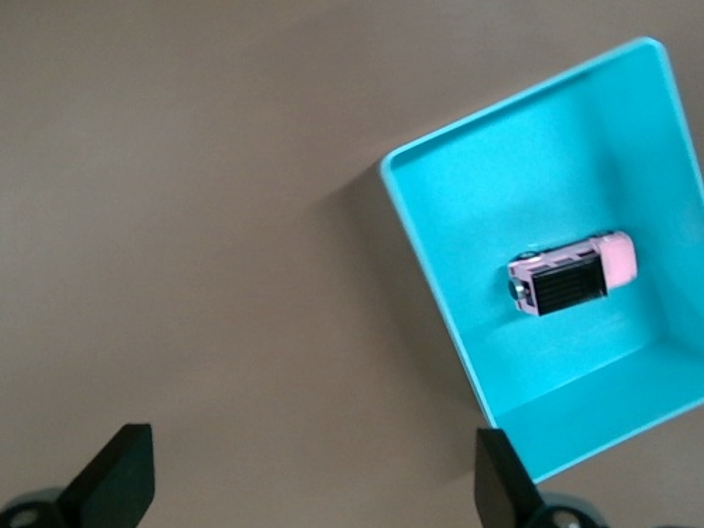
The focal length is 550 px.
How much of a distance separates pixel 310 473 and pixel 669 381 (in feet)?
1.209

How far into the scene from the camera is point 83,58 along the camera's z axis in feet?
1.525

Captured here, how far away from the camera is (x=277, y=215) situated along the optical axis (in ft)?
1.686

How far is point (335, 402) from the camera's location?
0.562m

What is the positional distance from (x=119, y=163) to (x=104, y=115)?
0.044 m

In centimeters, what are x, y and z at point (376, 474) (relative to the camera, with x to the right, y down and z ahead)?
(2.6, 22.1, 58.7)

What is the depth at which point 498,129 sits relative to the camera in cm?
52.2

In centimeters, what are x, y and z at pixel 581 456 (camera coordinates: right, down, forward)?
(20.6, 17.2, 49.7)

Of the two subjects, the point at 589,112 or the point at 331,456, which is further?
the point at 331,456

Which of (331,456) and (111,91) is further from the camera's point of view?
(331,456)

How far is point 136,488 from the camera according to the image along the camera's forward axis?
0.143m

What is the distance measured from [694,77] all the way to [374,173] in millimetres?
335

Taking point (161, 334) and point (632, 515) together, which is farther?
point (632, 515)

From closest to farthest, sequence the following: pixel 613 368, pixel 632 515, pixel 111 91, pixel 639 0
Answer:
pixel 111 91, pixel 639 0, pixel 613 368, pixel 632 515

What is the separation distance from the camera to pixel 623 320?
0.581 m

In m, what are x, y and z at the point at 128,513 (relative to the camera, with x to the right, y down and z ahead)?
(-0.055, 0.061, 0.137)

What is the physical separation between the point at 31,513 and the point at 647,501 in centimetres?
69.6

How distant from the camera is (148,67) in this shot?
472 millimetres

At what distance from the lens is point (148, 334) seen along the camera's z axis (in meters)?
0.525

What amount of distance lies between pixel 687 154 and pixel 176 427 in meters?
0.528

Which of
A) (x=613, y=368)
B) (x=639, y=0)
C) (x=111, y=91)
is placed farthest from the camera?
(x=613, y=368)

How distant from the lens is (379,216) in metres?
0.525

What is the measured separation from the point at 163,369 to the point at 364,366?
0.639 ft
